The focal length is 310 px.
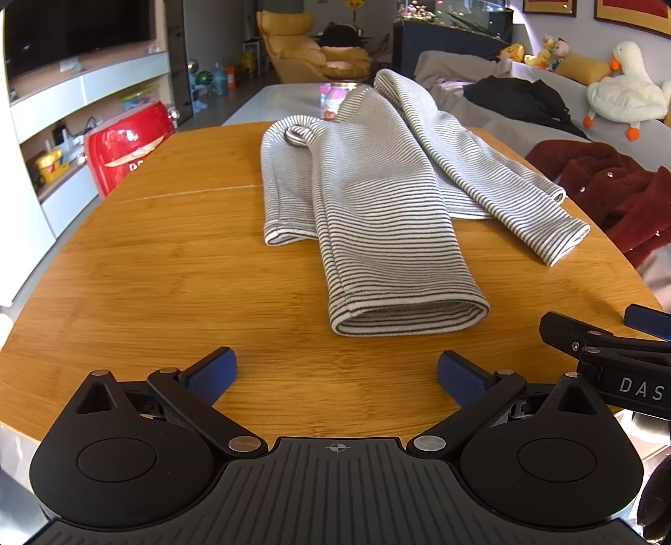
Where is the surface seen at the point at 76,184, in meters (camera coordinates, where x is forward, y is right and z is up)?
(1.212, -1.409, 0.508)

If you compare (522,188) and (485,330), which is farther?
(522,188)

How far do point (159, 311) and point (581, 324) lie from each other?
0.242 m

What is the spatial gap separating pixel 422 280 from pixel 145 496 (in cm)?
16.7

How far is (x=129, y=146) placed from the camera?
0.565 meters

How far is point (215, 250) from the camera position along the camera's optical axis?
0.736ft

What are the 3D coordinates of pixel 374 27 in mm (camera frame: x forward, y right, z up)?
(4175, 661, 4397)

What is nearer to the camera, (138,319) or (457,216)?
(138,319)

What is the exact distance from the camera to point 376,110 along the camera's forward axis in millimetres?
324

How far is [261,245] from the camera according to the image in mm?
228

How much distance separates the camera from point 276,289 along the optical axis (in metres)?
0.195

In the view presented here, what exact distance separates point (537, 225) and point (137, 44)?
2.782 m

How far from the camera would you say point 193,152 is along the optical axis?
38.9 centimetres

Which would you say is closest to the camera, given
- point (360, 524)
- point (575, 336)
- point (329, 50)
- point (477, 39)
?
point (360, 524)

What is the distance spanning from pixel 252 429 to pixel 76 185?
1.840 meters

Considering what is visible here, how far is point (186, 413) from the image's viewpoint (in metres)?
0.070

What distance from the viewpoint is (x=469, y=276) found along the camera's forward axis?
18.4cm

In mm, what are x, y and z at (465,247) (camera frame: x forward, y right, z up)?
(229, 99, 24)

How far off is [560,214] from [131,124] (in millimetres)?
824

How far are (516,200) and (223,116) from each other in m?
2.867

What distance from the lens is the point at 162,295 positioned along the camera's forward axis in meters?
0.188

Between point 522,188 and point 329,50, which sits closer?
point 522,188

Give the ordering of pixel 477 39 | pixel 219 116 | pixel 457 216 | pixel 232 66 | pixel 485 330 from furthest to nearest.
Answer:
1. pixel 232 66
2. pixel 219 116
3. pixel 477 39
4. pixel 457 216
5. pixel 485 330
